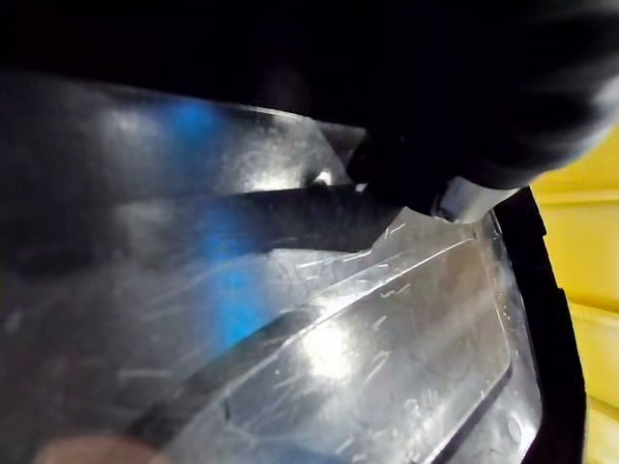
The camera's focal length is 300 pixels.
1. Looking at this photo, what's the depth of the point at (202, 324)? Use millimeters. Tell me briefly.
I'd say 64 millimetres.
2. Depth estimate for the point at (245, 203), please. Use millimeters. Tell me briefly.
Maybe 72 millimetres.
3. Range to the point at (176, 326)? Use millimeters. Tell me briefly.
The point at (176, 326) sits about 61 millimetres away.
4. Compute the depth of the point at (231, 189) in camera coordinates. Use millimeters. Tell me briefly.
It's roughly 70 millimetres from the lens.
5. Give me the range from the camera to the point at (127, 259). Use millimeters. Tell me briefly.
I'd say 58 millimetres.
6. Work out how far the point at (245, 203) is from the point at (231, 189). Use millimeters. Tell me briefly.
approx 4 millimetres
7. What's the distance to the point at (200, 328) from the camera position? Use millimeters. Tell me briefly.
Roughly 64 millimetres.
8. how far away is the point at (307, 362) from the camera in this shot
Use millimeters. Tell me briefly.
Maybe 76 millimetres.
